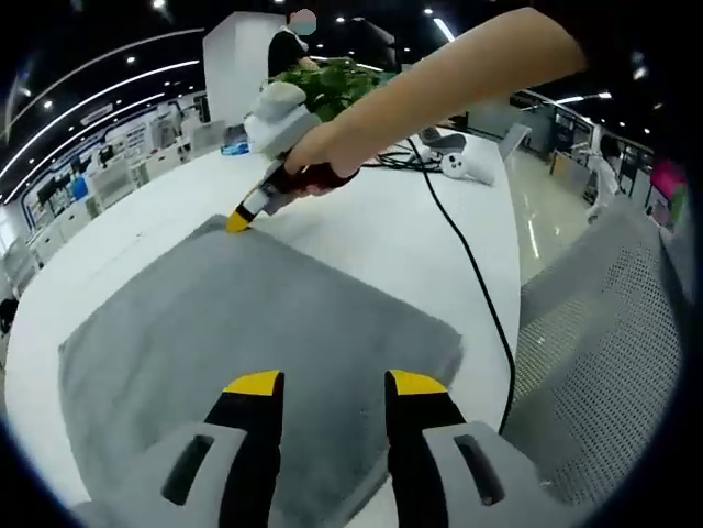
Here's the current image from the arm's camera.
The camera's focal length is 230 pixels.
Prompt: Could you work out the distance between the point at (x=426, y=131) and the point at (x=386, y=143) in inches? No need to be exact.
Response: 24 inches

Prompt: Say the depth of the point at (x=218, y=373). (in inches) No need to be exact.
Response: 6 inches

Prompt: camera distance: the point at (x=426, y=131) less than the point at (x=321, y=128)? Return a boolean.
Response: False

